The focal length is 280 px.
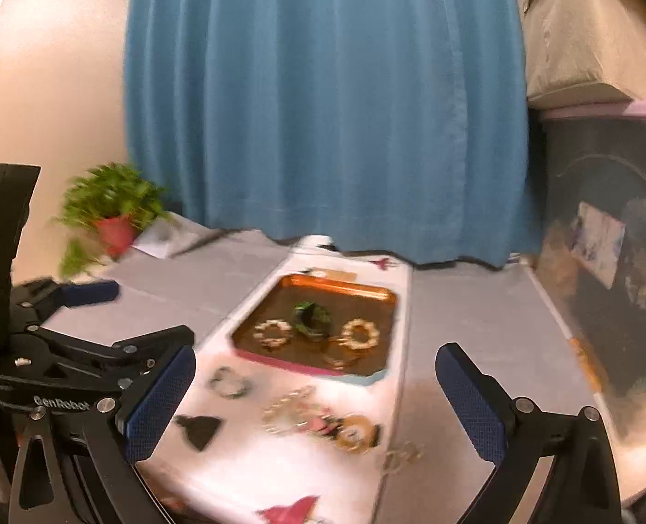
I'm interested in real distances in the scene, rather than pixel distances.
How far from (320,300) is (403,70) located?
1.744ft

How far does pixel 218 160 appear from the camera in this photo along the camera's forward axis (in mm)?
750

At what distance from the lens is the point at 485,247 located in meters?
0.628

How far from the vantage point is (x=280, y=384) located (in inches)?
13.87

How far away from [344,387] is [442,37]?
692mm

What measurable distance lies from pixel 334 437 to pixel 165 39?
1.126 m

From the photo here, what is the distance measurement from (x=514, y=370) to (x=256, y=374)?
15.30 inches

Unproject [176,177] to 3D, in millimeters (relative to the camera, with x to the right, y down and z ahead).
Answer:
(-479, -276, 814)

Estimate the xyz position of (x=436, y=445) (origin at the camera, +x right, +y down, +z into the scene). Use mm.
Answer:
(131, 208, 255)

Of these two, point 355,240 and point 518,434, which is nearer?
point 518,434

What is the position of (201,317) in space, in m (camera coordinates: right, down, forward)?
(-0.226, 0.105, 0.488)

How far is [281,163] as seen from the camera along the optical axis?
0.704 m

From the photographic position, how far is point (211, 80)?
63.2cm

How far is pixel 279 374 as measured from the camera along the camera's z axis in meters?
0.371

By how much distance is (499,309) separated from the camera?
495 mm

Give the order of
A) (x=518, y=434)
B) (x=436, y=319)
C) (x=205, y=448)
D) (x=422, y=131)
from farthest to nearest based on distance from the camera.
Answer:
(x=422, y=131)
(x=436, y=319)
(x=205, y=448)
(x=518, y=434)

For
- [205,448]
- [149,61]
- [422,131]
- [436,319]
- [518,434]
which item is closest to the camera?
[518,434]

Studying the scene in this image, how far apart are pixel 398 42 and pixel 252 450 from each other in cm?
76.7

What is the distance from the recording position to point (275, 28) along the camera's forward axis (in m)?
0.533

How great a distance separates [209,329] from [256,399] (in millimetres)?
181

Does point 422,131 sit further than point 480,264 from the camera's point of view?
No

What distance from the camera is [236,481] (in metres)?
0.217
